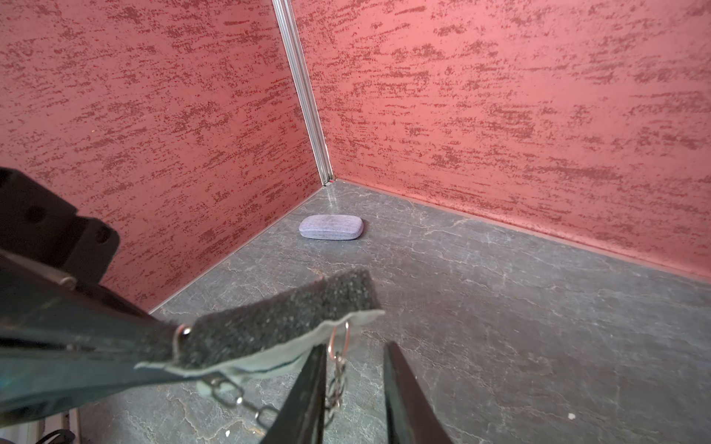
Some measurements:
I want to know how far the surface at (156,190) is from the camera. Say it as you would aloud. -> fifty-five centimetres
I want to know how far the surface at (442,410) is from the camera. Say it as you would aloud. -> thirty-one centimetres
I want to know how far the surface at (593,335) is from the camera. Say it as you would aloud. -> thirty-four centimetres
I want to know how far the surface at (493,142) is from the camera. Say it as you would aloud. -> forty-eight centimetres
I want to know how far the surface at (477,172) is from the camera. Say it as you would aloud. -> fifty-three centimetres
